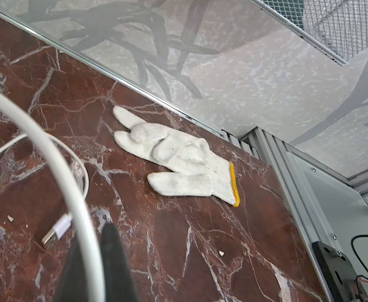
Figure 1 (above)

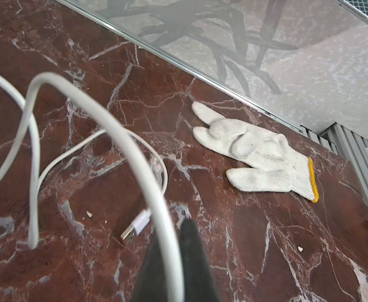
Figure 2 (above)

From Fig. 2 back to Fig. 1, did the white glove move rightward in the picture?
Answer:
no
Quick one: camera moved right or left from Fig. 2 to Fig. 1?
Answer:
right
